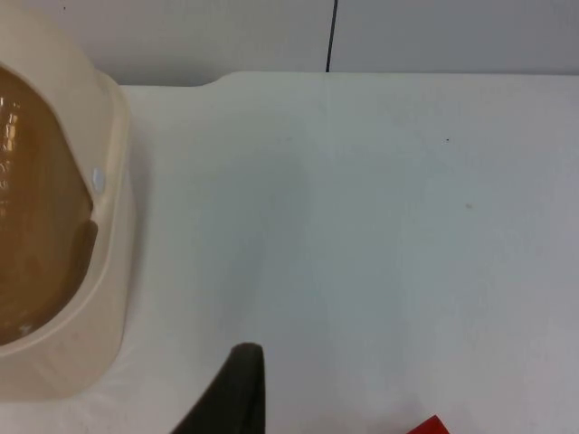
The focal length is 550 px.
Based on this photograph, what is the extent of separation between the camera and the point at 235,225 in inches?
21.37

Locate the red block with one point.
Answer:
(432, 425)

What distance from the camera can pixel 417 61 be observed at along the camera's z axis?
673 mm

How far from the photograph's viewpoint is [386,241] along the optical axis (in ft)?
1.767

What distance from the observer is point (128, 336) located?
472 mm

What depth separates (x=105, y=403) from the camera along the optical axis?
1.438 feet

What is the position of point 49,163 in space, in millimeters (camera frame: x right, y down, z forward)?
(-141, -41, 327)

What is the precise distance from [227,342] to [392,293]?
0.156 metres

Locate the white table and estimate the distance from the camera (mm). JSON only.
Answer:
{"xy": [380, 226], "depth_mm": 549}

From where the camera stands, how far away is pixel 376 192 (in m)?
0.575

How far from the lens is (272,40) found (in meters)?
0.634

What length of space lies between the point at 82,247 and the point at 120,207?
0.057m

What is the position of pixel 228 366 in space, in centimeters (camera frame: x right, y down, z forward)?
(-1.1, 2.5, 10.2)

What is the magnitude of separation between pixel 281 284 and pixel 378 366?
0.113 metres

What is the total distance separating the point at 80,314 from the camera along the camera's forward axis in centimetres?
34.3

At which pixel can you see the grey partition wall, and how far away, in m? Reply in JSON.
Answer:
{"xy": [226, 36], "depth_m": 0.626}

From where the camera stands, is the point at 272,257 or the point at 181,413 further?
the point at 272,257

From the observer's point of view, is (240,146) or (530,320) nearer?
(530,320)

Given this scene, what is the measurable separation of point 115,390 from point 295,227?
220 mm

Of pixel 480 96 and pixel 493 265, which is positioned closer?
pixel 493 265
